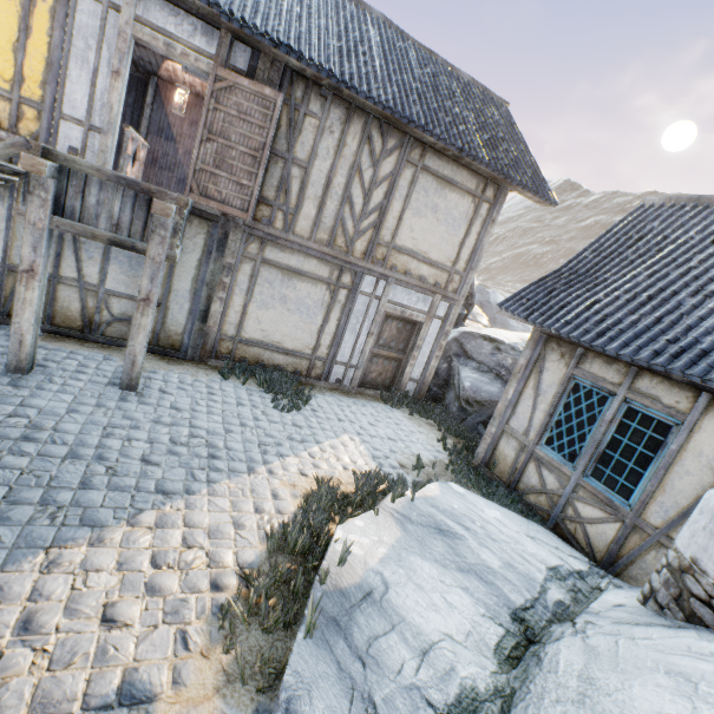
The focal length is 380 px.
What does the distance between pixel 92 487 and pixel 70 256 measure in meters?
4.74

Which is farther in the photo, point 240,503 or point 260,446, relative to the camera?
point 260,446

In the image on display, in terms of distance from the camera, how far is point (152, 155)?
10.7 metres

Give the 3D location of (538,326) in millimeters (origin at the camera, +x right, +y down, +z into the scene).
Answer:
(3055, -517, 6426)

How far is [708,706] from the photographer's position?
215cm

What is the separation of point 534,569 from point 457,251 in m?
7.02

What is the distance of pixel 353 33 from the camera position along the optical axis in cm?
810

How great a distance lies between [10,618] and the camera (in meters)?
2.49

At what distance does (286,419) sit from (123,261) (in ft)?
13.6

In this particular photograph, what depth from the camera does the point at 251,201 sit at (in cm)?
689

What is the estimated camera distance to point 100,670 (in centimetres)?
240

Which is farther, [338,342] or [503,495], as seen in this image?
[338,342]

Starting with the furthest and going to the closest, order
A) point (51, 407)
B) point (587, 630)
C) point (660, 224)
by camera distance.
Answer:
1. point (660, 224)
2. point (51, 407)
3. point (587, 630)

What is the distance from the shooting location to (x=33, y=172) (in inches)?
171

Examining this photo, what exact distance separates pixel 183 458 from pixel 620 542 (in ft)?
19.1

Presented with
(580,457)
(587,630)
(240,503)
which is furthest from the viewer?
(580,457)

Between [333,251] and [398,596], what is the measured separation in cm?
654

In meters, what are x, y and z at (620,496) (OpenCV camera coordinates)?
(3.58, 1.90, 5.22)

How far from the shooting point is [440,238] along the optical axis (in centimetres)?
898

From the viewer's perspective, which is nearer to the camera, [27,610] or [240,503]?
[27,610]

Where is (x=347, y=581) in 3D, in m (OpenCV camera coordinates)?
(-0.09, 2.02, 3.39)

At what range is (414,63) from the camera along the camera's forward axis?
912cm

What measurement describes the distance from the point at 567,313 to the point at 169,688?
6653 mm
